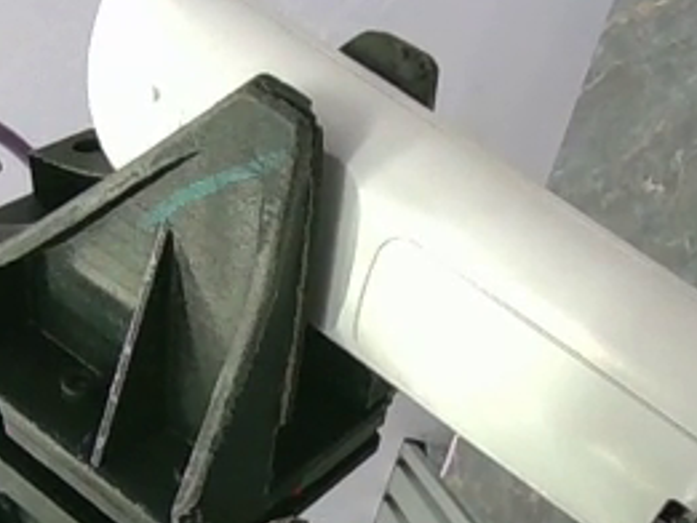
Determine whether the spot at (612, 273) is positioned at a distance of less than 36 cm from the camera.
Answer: Yep
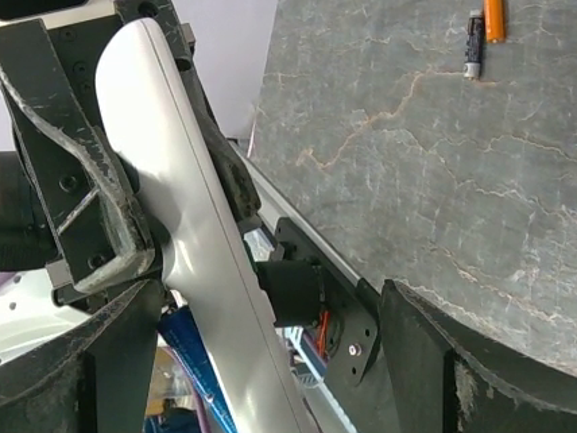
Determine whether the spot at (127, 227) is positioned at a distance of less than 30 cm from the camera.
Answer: Yep
